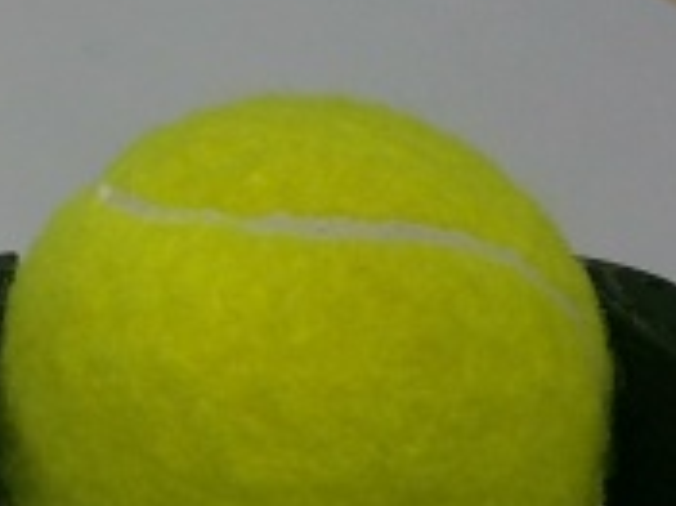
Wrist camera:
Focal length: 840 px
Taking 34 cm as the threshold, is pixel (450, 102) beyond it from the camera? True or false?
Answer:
False.
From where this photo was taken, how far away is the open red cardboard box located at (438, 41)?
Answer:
No open red cardboard box in view.
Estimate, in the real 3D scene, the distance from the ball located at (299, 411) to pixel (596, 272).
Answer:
4.7 cm.
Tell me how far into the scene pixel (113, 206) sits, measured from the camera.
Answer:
7.8 cm.
